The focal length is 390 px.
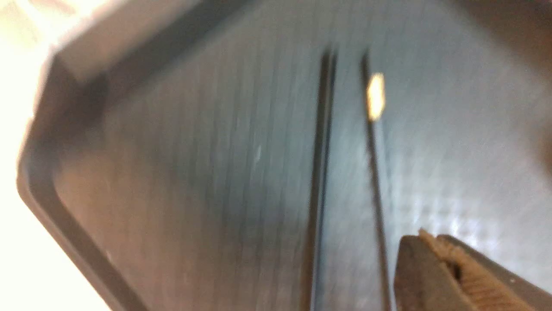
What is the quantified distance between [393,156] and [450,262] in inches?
5.73

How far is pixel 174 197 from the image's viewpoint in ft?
0.75

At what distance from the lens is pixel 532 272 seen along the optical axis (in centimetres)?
22.1

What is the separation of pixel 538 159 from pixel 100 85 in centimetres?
26.2

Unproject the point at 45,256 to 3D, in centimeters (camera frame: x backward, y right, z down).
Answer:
(-21.6, -13.1, 5.2)

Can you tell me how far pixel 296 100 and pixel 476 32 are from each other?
0.12 metres

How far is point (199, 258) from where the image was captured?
22.4 cm

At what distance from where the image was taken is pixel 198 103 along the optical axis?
23.9cm

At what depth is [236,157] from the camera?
0.767ft

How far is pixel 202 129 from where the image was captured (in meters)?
0.24

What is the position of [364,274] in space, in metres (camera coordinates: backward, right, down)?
(-0.224, 0.046, 0.063)

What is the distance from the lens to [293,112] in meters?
0.24

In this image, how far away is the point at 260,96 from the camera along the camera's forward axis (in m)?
0.24

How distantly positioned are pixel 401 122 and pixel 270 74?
3.34 inches

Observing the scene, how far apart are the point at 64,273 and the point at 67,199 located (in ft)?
0.14

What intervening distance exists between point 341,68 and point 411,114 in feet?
0.17

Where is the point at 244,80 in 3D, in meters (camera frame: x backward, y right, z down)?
(-0.241, -0.024, -0.051)

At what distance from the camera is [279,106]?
0.24 m
